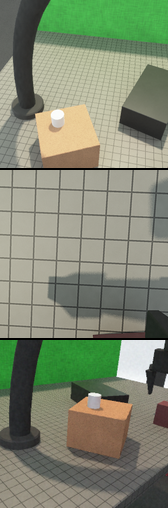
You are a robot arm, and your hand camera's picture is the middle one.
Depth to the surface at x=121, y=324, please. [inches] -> ~7.1 in.
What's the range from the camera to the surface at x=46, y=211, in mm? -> ~170 mm.
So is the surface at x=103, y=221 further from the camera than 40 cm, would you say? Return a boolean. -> False
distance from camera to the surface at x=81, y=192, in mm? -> ~170 mm.
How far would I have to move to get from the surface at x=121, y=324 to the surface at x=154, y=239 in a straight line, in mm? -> ~76 mm.
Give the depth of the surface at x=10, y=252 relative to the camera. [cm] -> ~17.1 cm.
